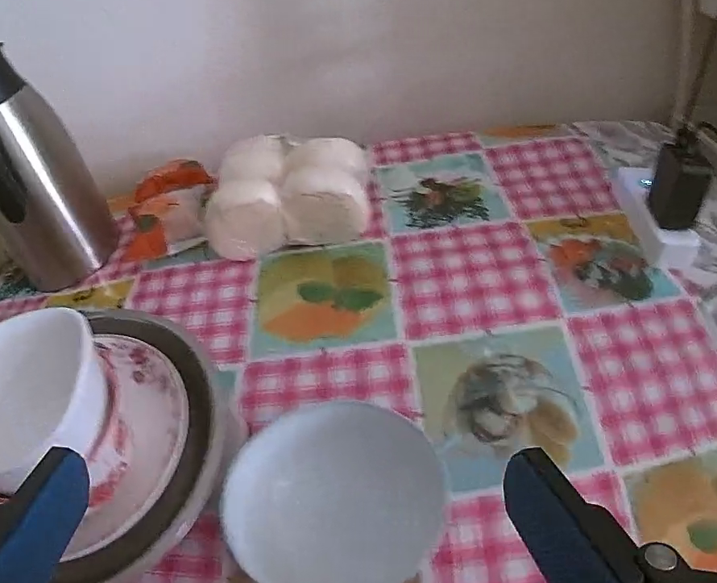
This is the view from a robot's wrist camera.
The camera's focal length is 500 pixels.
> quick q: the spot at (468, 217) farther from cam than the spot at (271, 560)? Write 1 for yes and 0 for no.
1
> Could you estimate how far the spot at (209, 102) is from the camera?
Maybe 552mm.
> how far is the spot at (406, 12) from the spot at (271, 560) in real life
That's roughly 543mm.
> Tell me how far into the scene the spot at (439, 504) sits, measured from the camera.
About 221mm from the camera.
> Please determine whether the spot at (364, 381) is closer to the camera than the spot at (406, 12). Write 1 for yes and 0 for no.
1
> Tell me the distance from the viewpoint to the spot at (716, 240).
388mm or so.
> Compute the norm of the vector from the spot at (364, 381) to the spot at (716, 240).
I'd say 369mm.
